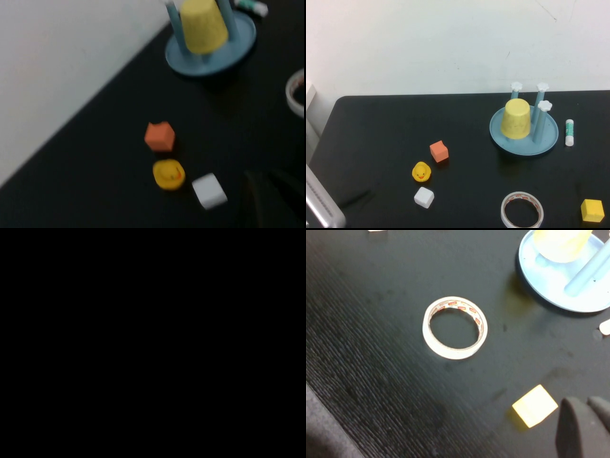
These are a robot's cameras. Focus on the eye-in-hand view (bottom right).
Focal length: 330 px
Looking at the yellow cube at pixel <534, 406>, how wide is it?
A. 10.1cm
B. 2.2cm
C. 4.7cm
C. 4.7cm
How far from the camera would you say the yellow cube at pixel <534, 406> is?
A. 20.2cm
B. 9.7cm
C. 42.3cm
C. 42.3cm
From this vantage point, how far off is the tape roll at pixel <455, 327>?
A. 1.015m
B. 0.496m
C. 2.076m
B. 0.496m
